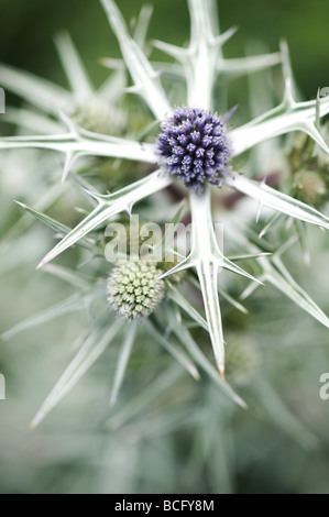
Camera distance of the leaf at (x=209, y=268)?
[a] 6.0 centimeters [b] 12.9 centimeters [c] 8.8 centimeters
[b] 12.9 centimeters
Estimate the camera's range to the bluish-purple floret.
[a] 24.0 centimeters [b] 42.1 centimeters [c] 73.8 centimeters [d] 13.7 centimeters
[d] 13.7 centimeters
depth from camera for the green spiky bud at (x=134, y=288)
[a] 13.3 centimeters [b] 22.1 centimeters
[a] 13.3 centimeters
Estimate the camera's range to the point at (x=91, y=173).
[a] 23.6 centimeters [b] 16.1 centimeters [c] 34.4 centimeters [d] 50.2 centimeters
[b] 16.1 centimeters
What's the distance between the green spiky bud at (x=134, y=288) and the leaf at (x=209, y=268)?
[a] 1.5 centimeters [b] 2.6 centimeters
[a] 1.5 centimeters
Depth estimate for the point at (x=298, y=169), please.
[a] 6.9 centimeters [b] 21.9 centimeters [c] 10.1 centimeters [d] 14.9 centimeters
[d] 14.9 centimeters
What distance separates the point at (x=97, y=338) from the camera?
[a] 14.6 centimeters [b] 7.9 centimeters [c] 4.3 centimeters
[a] 14.6 centimeters
